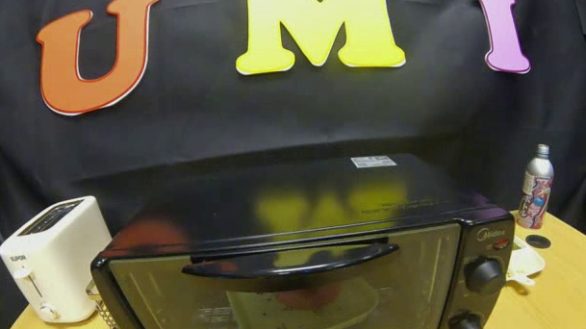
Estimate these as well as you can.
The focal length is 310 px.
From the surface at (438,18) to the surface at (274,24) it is 342 mm.
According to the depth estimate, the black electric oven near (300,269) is 166 mm from the camera.
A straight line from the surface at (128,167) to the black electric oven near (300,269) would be 474 mm long.
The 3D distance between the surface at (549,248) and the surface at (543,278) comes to 107 mm.
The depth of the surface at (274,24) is 522 mm.
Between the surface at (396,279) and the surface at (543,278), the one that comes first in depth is the surface at (396,279).
